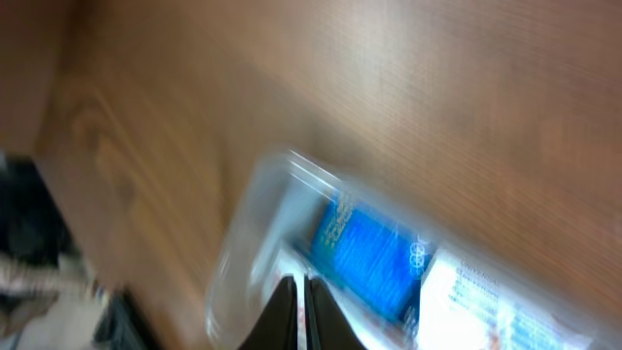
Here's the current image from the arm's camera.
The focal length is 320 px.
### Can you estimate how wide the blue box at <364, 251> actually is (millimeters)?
Roughly 61 millimetres

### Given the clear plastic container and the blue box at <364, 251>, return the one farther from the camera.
The clear plastic container

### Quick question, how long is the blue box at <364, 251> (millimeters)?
Roughly 90 millimetres

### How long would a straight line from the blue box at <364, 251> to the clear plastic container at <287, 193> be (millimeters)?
Roughly 93 millimetres

